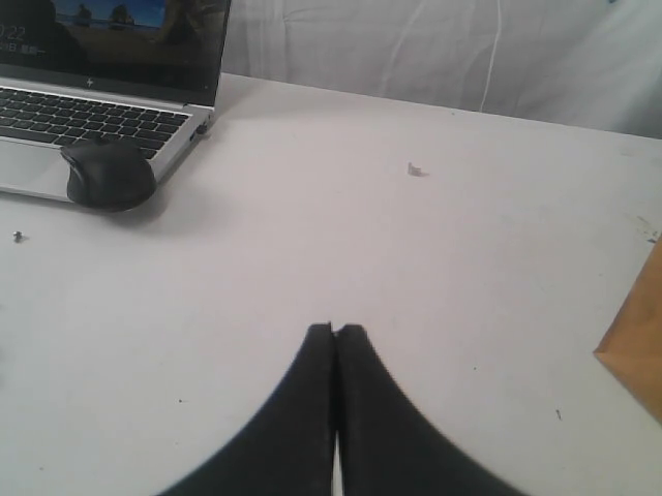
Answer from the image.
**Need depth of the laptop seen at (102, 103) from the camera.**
roughly 55.3 centimetres

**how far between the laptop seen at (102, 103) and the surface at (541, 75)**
roughly 56.0 centimetres

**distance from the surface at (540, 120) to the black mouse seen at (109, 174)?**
roughly 59.0 centimetres

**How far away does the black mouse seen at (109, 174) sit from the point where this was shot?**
roughly 40.0 centimetres

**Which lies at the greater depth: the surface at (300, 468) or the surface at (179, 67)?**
the surface at (179, 67)

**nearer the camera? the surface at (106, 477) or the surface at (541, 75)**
the surface at (106, 477)

